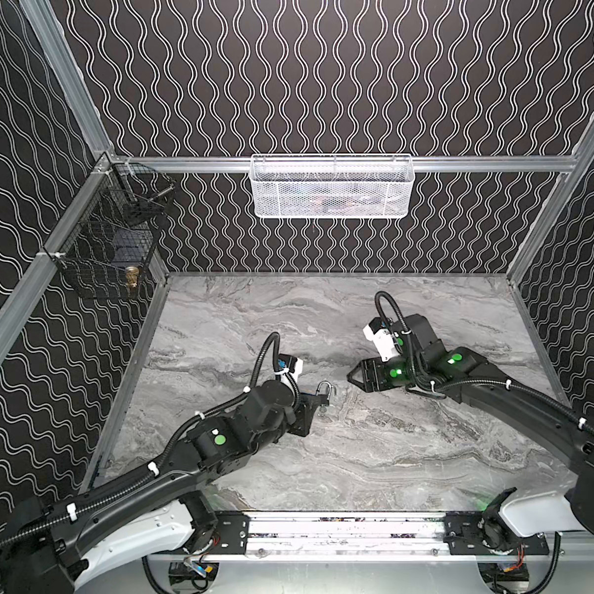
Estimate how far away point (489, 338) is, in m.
1.074
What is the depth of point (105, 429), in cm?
94.8
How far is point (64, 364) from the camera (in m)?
0.799
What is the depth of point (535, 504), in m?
0.566
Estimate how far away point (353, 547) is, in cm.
74.5
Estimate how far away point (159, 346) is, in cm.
104.7
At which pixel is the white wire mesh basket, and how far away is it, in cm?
(332, 180), 60.2 cm
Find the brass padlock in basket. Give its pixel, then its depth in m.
(132, 272), 0.828 m
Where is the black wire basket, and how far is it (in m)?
(119, 220), 1.015 m
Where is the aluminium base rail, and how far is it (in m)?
(270, 535), 0.770 m
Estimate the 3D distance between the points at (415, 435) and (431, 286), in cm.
50.4
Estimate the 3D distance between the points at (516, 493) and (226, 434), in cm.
52.3
